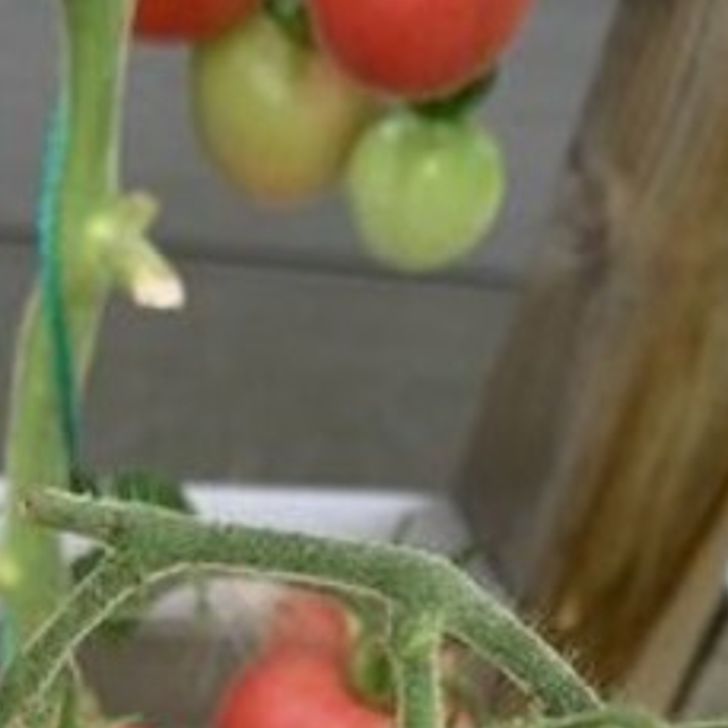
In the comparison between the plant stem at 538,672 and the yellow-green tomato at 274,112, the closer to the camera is the plant stem.
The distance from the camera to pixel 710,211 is 85.3 cm.
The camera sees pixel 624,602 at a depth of 92.2 cm.
